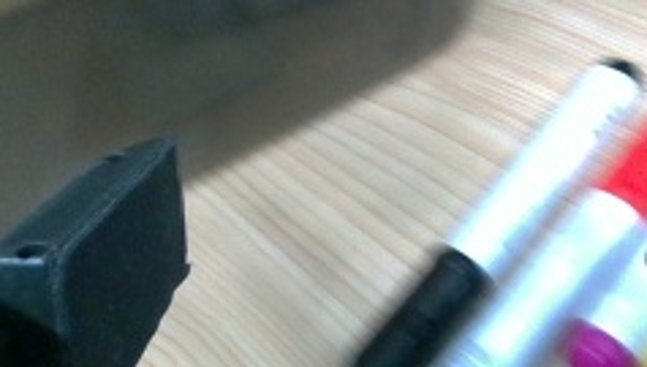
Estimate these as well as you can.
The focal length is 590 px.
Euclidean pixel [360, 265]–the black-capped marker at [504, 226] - 41mm
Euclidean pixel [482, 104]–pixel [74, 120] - 122mm
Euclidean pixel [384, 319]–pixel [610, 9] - 147mm
